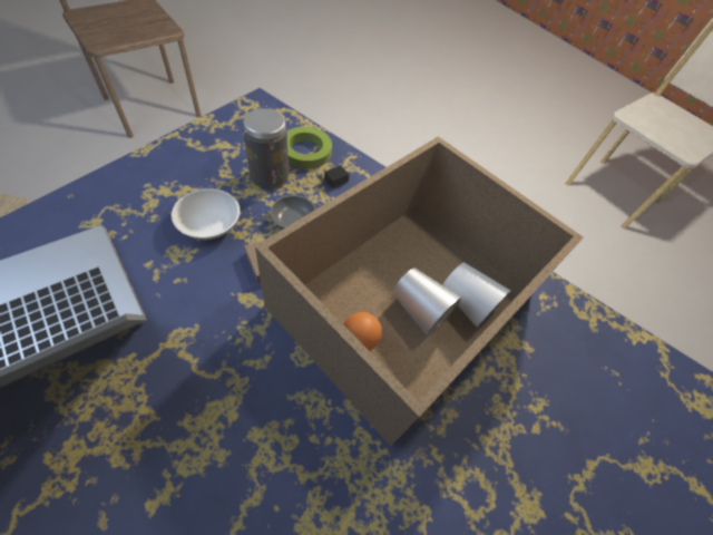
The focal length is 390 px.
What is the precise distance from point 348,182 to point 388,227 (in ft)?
0.492

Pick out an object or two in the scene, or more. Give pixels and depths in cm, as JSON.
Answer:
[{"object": "cup", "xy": [425, 300], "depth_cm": 62.9}, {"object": "bowl", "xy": [291, 210], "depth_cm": 79.8}]

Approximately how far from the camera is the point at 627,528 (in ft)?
1.795

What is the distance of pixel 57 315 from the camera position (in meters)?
0.610

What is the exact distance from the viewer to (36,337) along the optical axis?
0.588m

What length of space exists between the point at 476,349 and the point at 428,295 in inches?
6.19

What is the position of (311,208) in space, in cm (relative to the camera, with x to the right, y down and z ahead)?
(-9.0, -11.7, 79.1)

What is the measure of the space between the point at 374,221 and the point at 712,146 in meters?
2.063

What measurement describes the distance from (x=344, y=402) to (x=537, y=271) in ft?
1.336

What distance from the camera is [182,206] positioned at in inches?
29.43

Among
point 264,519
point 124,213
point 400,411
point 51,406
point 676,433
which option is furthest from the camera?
point 124,213

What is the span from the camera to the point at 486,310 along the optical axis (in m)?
0.637

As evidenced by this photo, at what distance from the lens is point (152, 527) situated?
1.599ft

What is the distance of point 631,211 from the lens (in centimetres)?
224.2

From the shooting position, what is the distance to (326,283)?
2.332ft

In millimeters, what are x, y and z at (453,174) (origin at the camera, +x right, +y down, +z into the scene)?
(179, -171, 724)

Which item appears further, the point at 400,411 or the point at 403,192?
the point at 403,192

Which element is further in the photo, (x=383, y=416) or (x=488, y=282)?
(x=488, y=282)
